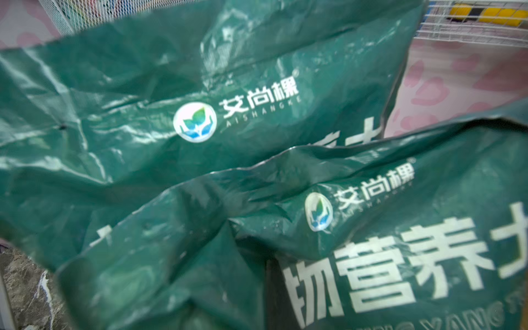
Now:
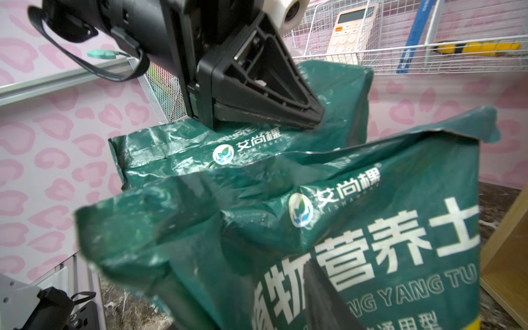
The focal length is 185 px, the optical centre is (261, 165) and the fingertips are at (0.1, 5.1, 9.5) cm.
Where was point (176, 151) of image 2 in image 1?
[89, 114]
